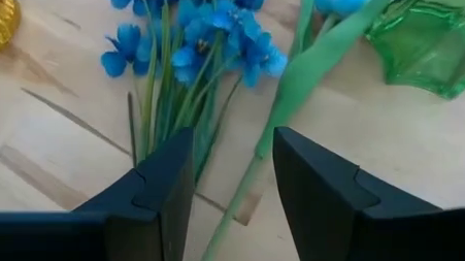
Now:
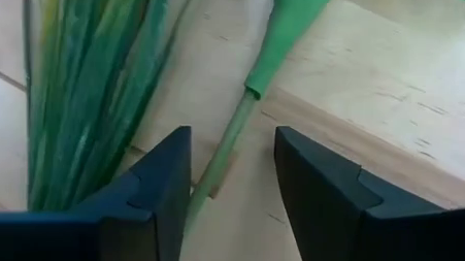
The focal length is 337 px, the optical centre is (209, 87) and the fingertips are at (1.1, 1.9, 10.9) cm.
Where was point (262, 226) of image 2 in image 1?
[274, 246]
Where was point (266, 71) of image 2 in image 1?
[267, 141]
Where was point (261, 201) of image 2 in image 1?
[277, 229]
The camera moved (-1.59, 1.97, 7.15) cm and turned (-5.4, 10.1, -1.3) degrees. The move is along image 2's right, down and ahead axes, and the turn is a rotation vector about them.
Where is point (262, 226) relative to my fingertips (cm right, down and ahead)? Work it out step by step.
In image 1: (274, 246)
Lens distortion: small
Corrected for the turn = (274, 246) rotated by (5.4, -10.1, 1.3) degrees = (209, 207)
Parallax in x = 209 - 262 = -53 px
Pixels from centre = 209 - 209 = 0 px
Depth = (focal length × move right - pixels from centre × move ahead) / parallax = (337 × (-1.59) - 0 × 7.15) / (-53) = (-535.83 - 0) / (-53) = -535.83 / (-53) = 10.1 cm
Right of the camera = (x - centre x) × depth / focal length = (262 - 209) × 10.1 / 337 = 1.6 cm
Down from the camera = (y - centre y) × depth / focal length = (226 - 87) × 10.1 / 337 = 4.2 cm
Offset = (right, down, depth) - fingertips = (1.6, 4.2, 10.1) - (1.1, 1.9, 10.9) = (0.5, 2.3, -0.8) cm
Would closing now pinch that exact spot? no
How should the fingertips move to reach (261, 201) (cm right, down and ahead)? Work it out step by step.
In image 1: (277, 229)
Lens distortion: small
Corrected for the turn = (277, 229) rotated by (5.4, -10.1, 1.3) degrees = (213, 191)
Parallax in x = 213 - 261 = -48 px
Pixels from centre = 213 - 209 = 4 px
Depth = (focal length × move right - pixels from centre × move ahead) / parallax = (337 × (-1.59) - 4 × 7.15) / (-48) = (-535.83 - 28.6) / (-48) = -564.43 / (-48) = 11.8 cm
Right of the camera = (x - centre x) × depth / focal length = (261 - 209) × 11.8 / 337 = 1.8 cm
Down from the camera = (y - centre y) × depth / focal length = (201 - 87) × 11.8 / 337 = 4.0 cm
Offset = (right, down, depth) - fingertips = (1.8, 4.0, 11.8) - (1.1, 1.9, 10.9) = (0.7, 2.1, 0.9) cm
Would closing now pinch that exact spot? no
